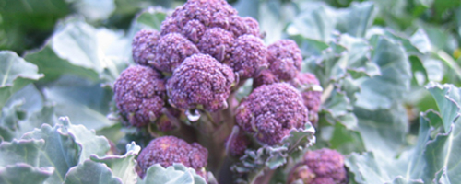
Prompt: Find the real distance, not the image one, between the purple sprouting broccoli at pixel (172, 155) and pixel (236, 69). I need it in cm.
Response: 5.8 cm

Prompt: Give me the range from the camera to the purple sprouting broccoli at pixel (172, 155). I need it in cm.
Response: 28.7 cm

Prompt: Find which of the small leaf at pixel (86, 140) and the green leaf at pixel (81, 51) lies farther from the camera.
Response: The green leaf

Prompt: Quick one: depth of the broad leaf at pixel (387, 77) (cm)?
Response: 38.2 cm

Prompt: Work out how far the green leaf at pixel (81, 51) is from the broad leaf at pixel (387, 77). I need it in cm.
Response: 22.9 cm

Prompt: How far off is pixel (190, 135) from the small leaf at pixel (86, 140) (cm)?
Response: 6.6 cm

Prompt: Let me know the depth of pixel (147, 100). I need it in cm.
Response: 30.0 cm

